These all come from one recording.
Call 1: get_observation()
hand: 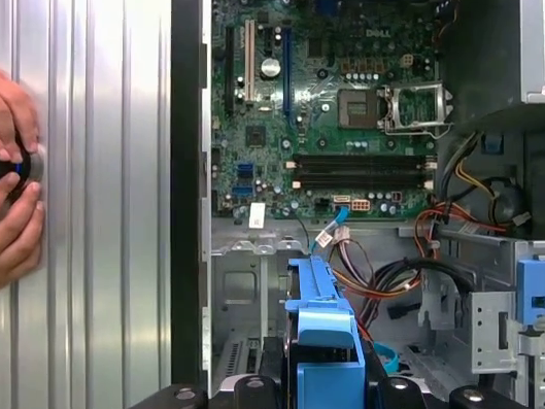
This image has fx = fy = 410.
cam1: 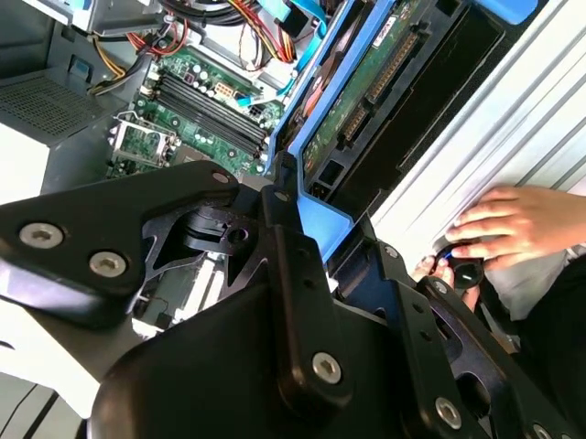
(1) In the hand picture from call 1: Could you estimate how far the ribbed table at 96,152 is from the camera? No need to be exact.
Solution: 456 mm
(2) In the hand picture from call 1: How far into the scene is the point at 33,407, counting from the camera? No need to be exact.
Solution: 457 mm
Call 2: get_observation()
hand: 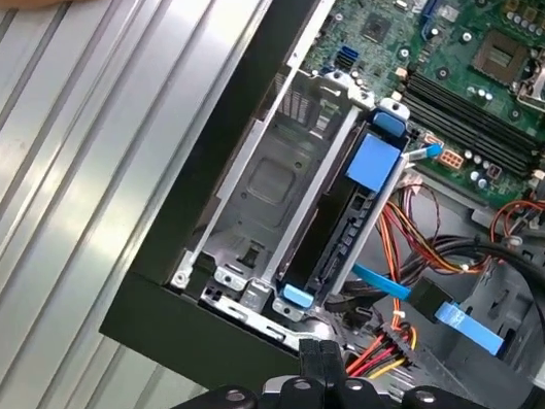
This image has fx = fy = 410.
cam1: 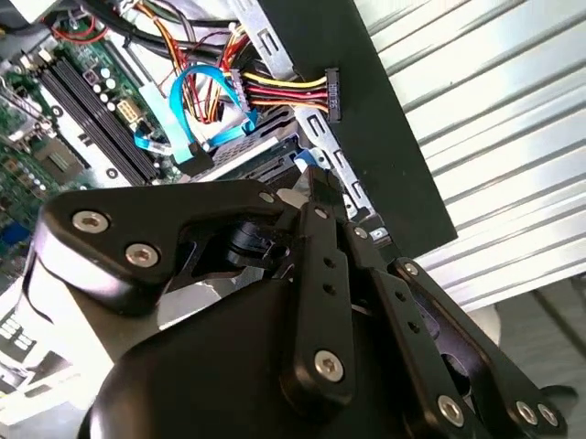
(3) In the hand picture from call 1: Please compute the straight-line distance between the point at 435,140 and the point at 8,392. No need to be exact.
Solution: 543 mm
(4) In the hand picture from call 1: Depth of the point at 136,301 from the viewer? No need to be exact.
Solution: 458 mm
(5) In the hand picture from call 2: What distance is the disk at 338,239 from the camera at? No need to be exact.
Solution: 226 mm
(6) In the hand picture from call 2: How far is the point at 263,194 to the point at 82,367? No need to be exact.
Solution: 234 mm
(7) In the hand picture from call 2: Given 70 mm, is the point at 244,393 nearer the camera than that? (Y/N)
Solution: N
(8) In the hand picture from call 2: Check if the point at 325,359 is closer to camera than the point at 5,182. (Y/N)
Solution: Y
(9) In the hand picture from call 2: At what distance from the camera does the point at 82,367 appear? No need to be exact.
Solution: 388 mm
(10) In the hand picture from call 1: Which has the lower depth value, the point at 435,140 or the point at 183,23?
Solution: the point at 183,23
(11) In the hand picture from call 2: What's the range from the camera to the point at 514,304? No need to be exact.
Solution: 363 mm
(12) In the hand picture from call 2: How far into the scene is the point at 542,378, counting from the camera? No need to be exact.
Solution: 214 mm
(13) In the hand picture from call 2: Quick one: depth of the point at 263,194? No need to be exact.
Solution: 376 mm
